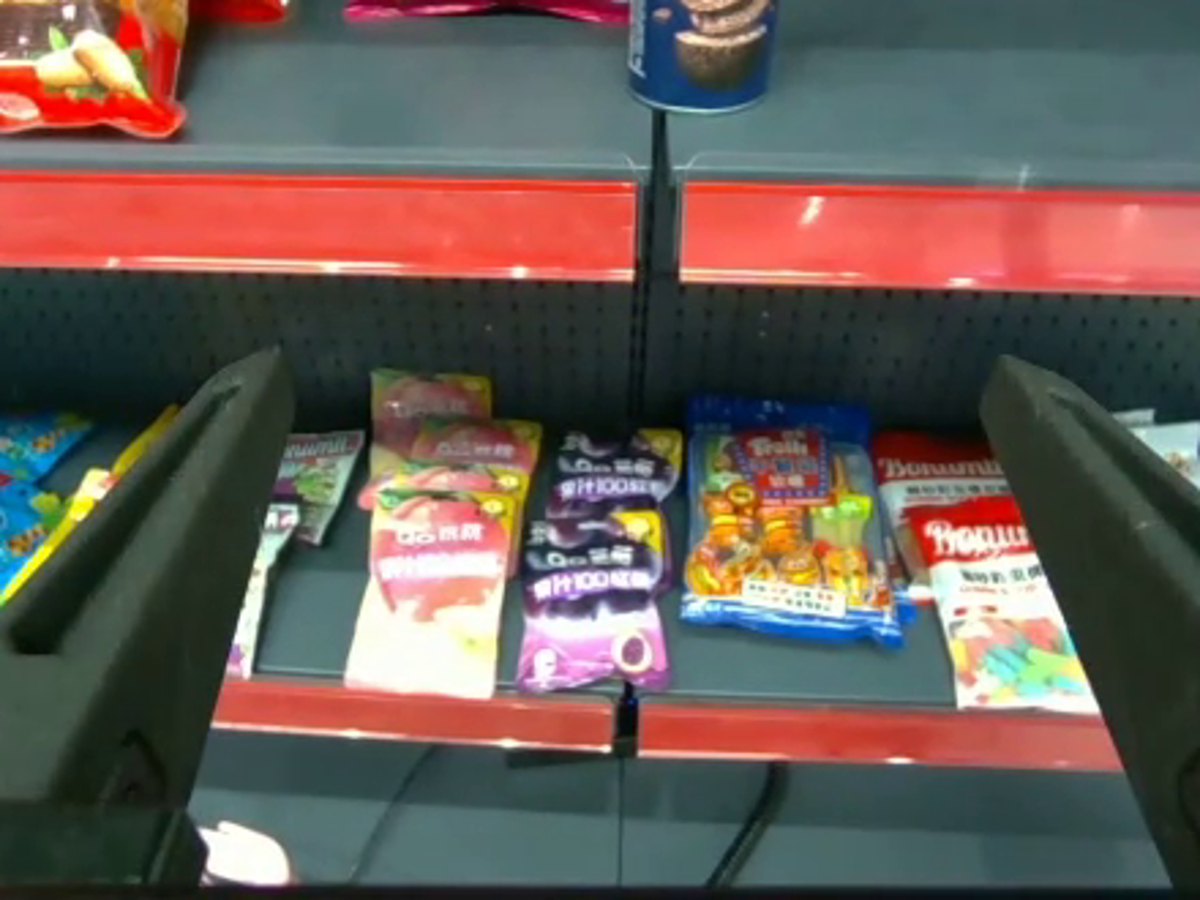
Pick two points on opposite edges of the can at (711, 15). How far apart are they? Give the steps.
Actual span ≈ 6.2 cm
Endpoints: (634, 15), (775, 15)
Span in pixels = 775 - 634 = 141 px
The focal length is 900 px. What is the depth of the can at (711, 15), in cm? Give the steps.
Depth = focal length · actual span / span in pixels = 900 · 6.2 / 141 = 39.6 cm
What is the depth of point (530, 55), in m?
0.464
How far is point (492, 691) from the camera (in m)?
0.642
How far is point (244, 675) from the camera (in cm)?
65.8
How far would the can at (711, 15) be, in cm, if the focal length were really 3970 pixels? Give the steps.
Depth = focal length · actual span / span in pixels = 3970 · 6.2 / 141 = 174.6 cm
